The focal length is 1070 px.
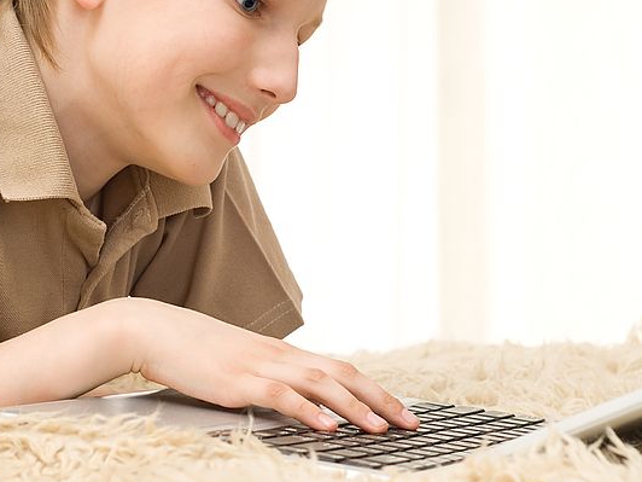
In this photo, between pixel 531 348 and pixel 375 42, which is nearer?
pixel 531 348

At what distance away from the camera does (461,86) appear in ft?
10.3

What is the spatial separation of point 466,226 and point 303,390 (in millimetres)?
2431

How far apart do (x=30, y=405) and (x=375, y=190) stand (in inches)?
87.4

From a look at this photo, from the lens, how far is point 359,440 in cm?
68

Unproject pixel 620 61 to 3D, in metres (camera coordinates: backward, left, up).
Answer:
(-2.85, -0.80, 0.48)

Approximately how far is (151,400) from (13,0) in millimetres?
500

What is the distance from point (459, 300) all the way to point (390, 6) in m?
0.87

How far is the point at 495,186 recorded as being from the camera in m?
3.09

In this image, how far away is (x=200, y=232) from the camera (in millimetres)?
1268

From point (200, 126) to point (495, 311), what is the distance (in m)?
2.18

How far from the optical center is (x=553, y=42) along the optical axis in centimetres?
297

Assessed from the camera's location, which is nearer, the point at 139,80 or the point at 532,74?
the point at 139,80

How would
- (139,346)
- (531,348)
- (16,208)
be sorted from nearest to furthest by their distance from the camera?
(139,346) < (16,208) < (531,348)

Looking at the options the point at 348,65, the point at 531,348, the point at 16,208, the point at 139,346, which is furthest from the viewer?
the point at 348,65

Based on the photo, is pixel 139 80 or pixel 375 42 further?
pixel 375 42

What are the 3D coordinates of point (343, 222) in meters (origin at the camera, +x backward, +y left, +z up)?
(-2.88, -0.06, 0.05)

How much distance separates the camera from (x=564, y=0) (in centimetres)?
294

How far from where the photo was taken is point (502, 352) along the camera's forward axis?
44.0 inches

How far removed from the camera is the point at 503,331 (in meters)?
3.04

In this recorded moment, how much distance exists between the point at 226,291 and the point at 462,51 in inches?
79.9

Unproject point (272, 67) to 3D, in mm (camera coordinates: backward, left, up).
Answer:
(-987, 45, 161)

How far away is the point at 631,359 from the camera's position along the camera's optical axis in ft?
3.41
